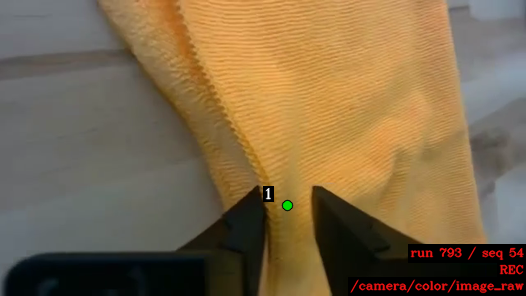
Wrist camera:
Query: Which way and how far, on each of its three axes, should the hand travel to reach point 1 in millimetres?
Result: 1 mm left, 4 mm down, 1 mm back
